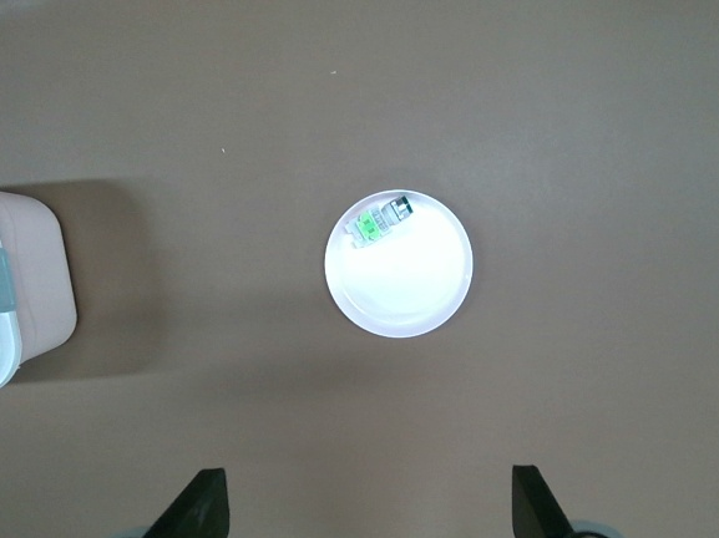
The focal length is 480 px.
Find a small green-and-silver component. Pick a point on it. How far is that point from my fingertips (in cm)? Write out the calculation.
Where the fingertips would meet: pixel (369, 476), depth ≈ 16.4 cm
Small green-and-silver component: pixel (371, 224), depth ≈ 58.2 cm
Forward = object depth - fingertip depth = 58.2 - 16.4 = 41.8 cm
Right of the fingertips ≈ -2.5 cm
Down from the fingertips ≈ -15.1 cm
Distance = √(forward² + right² + down²) = √(41.8² + (-2.5)² + (-15.1)²) = 44.5 cm
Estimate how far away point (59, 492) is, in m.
0.677
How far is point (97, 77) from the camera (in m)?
0.590
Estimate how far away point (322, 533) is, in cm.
68.0
